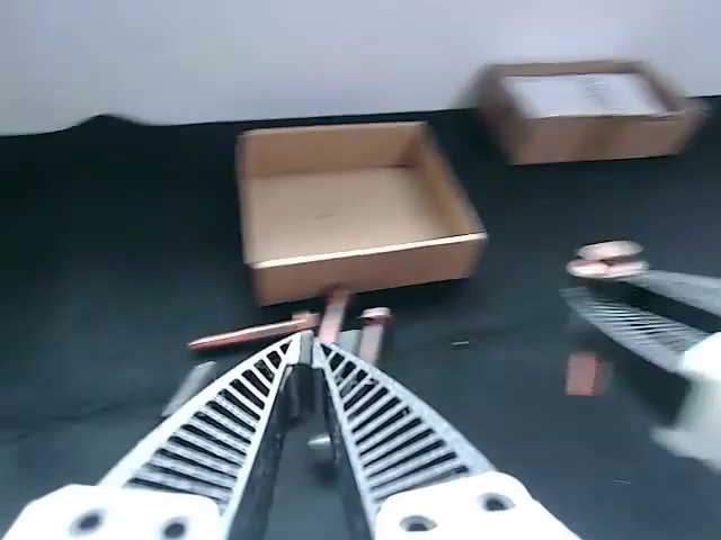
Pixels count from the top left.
(1) is point x=91, y=180 closer than 50cm to the camera
[A] No
[B] Yes
Solution: B
(2) depth from camera for point x=188, y=317
[A] 11.3cm
[B] 6.7cm
[C] 32.5cm
[D] 19.2cm
Solution: C
(3) What's the depth to point x=442, y=395?
[A] 16.4cm
[B] 9.0cm
[C] 29.9cm
Solution: C
(4) Find the depth of point x=204, y=473.
[A] 8.3cm
[B] 12.1cm
Solution: A
(5) how far is point x=373, y=173 from point x=293, y=208 in real life
[A] 4.8cm
[B] 8.1cm
Solution: B
